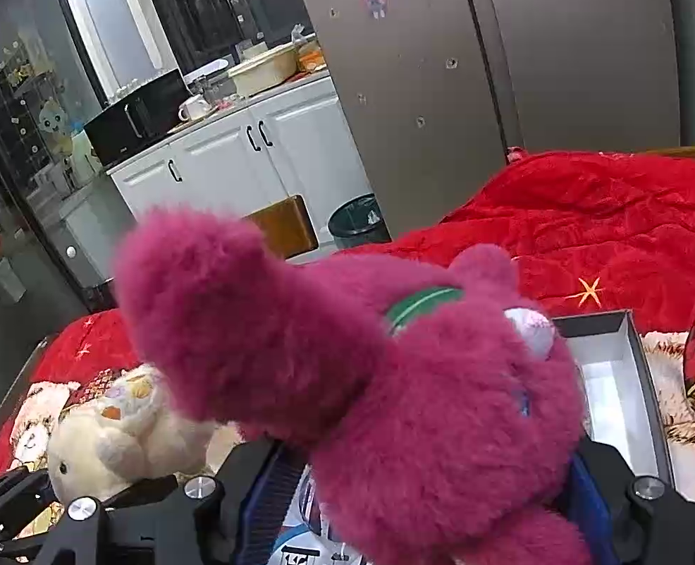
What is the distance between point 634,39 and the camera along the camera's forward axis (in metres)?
0.753

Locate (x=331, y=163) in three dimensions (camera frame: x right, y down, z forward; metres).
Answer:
(-0.070, -0.455, 1.636)

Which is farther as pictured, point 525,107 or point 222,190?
point 222,190

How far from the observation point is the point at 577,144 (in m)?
0.970

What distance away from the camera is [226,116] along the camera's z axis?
5.208 feet

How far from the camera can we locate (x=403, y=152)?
1.123 metres

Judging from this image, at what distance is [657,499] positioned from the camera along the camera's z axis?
57 millimetres

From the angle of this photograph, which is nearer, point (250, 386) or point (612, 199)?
point (250, 386)

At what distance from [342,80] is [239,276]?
3.575 ft

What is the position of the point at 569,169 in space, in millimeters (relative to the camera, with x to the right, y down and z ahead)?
(186, -98, 324)

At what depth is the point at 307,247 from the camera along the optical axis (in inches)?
20.97

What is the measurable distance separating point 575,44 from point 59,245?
6.952 ft

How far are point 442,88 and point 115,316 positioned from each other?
88.3cm

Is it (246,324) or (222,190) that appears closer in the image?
(246,324)

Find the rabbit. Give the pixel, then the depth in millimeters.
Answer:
(115, 432), 178 millimeters

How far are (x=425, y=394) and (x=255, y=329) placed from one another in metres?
0.031

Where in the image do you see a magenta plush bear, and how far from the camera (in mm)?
(404,397), 75 mm

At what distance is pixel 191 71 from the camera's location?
6.395 feet

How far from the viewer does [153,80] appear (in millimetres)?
1669
